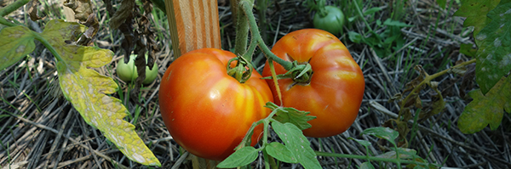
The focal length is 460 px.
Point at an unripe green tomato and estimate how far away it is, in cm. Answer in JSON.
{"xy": [131, 70], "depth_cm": 63.7}
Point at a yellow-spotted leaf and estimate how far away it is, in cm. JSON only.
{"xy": [94, 90], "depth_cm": 31.8}
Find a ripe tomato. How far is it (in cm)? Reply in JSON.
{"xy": [210, 104], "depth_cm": 35.9}
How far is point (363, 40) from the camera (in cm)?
73.9
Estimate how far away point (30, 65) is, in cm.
68.3
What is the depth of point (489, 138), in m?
0.61
